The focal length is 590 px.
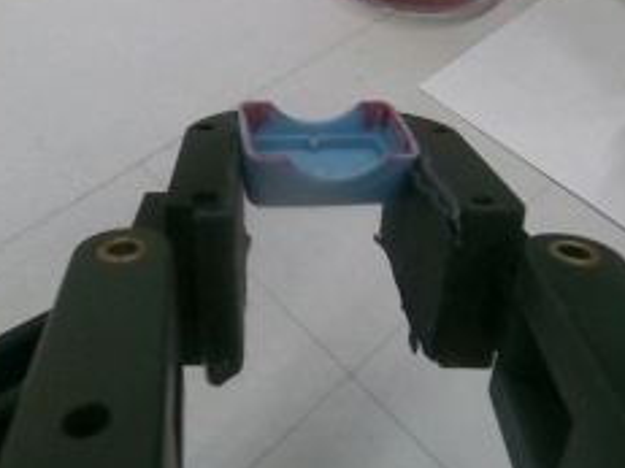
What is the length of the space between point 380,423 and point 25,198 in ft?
0.394

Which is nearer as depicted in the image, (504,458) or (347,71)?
(504,458)

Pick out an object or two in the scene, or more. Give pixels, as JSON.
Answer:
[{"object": "small blue cap", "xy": [326, 152]}]

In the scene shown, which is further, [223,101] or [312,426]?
[223,101]

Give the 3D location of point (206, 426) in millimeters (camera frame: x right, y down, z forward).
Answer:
(-26, 46, 140)

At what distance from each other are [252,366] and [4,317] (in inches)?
2.63

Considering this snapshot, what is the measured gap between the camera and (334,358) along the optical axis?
15.3 cm

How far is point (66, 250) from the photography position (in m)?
0.163

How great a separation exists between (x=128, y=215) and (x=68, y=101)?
0.054 meters

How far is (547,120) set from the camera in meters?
0.209

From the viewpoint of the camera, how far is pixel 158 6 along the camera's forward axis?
22.7 cm

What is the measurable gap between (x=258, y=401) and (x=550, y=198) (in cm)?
11.2

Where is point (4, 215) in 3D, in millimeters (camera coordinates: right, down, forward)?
(-91, -6, 167)

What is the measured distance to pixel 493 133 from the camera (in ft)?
0.666

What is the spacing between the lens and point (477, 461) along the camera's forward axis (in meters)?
0.143

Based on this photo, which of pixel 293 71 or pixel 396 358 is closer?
pixel 396 358

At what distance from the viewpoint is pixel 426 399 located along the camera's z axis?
0.149 metres

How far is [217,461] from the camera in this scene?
13.6 cm
